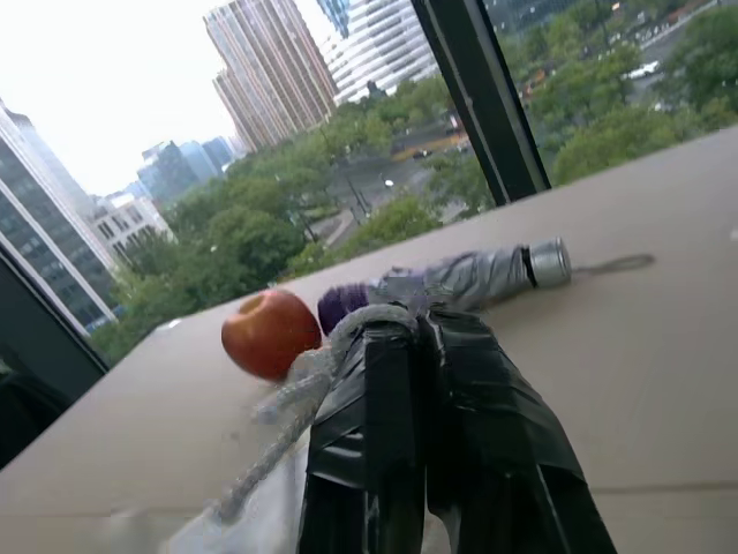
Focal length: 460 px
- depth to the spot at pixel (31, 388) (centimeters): 85.4
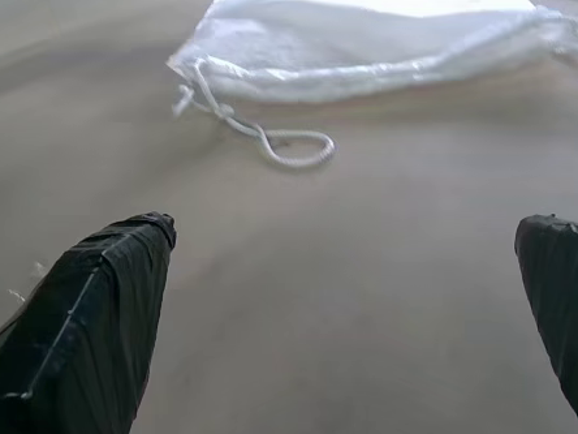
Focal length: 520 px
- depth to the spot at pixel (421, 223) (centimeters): 16.7
